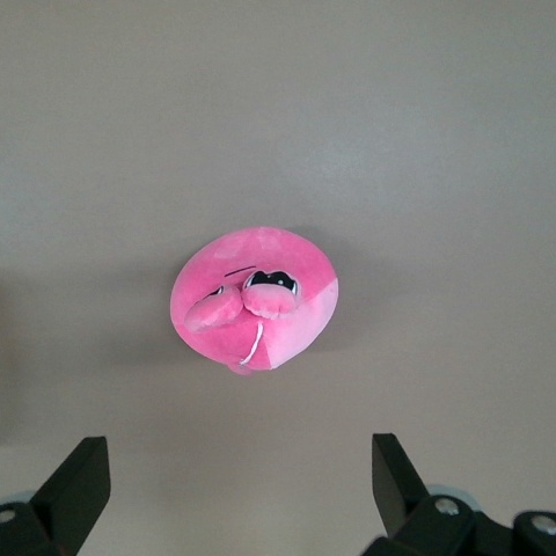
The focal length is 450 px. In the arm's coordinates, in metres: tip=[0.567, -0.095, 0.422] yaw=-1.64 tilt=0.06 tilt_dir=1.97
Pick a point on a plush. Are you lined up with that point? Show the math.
Plush: pixel (253, 300)
Going straight down, the gripper lands at: (270, 307)
Error right in the picture ≈ -0.015 m
Error up in the picture ≈ 0.005 m
Picture right, in the arm's axes = (cos(yaw), sin(yaw)) = (cos(-1.64), sin(-1.64)) = (-0.069, -0.998)
Picture up, in the arm's axes = (-sin(yaw), cos(yaw)) = (0.998, -0.069)
Move = error right × picture right + error up × picture up = -0.015 × (-0.069, -0.998) + 0.005 × (0.998, -0.069) = (0.006, 0.015) m
Goal = tip + move = (0.567, -0.095) + (0.006, 0.015) = (0.573, -0.080) m
Distance to move = √(0.006² + 0.015²) = 0.016 m
Lined up (within 0.02 m)? 0.016 < 0.02, so yes
